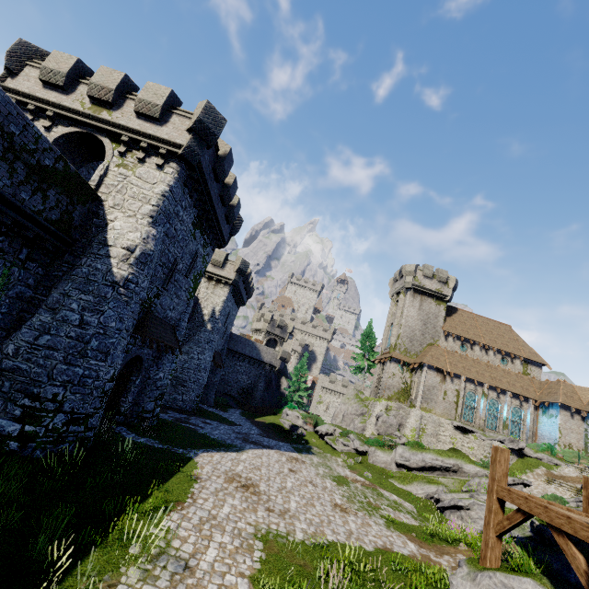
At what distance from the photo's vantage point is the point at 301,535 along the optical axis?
1059 centimetres

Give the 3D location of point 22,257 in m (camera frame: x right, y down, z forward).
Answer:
(-10.66, -1.46, 11.55)

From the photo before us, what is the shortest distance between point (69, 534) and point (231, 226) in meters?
20.9

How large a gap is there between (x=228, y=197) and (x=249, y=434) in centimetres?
2090

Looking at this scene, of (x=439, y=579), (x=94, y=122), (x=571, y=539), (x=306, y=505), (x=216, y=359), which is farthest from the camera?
(x=216, y=359)

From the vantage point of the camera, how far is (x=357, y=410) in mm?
41438

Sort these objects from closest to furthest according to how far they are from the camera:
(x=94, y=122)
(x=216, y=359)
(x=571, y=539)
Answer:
(x=571, y=539) → (x=94, y=122) → (x=216, y=359)

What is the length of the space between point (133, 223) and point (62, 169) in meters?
3.09

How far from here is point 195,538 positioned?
834cm

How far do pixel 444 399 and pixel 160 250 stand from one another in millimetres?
36575

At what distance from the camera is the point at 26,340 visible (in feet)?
36.6

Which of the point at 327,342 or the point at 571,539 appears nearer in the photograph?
the point at 571,539

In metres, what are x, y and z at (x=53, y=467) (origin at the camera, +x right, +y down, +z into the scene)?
(-8.20, 5.88, 10.04)

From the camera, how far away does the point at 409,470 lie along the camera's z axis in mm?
25594

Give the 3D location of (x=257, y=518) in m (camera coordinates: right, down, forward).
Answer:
(-1.36, 8.15, 10.71)

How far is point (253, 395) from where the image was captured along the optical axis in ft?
160

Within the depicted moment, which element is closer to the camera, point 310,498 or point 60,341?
point 60,341

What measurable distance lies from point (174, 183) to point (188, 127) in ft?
9.38

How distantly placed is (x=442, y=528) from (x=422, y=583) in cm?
788

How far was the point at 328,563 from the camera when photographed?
30.6 feet

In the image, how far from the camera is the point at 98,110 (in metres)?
14.8

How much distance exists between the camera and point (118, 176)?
47.2 ft

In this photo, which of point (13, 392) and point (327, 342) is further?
point (327, 342)
